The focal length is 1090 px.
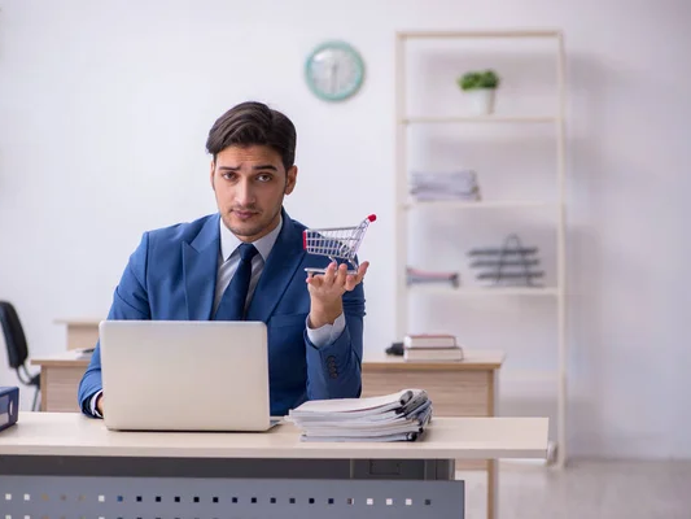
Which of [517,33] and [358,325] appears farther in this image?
[517,33]

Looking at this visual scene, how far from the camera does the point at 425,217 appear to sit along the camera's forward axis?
241 inches

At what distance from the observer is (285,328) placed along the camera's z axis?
8.47 feet

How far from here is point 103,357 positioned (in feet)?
7.13

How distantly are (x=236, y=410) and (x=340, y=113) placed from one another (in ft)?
13.5

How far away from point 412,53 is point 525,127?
2.46ft

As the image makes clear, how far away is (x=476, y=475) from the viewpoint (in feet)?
17.8

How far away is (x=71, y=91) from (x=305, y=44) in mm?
1390

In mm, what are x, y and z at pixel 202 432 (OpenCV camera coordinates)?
(-292, 354, 2234)

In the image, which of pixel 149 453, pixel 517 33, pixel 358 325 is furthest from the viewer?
pixel 517 33

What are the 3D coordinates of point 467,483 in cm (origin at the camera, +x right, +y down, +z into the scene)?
(57, 105, 516)

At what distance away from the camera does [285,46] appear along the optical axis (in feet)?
20.2

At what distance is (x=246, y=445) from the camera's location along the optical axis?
6.80 feet

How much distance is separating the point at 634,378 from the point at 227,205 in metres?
4.01

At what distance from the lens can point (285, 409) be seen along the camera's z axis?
8.57ft

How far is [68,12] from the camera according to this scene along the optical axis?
6.30 metres

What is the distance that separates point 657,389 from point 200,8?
3330 millimetres

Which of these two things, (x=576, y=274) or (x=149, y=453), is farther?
(x=576, y=274)

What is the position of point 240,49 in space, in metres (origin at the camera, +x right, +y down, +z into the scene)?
(-0.60, -1.19, 6.19)

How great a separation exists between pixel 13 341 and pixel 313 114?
6.70 ft

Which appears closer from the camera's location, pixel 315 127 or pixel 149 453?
pixel 149 453

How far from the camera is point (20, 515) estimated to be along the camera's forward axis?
7.32ft

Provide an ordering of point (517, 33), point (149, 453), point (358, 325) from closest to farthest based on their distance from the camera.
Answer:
point (149, 453) → point (358, 325) → point (517, 33)
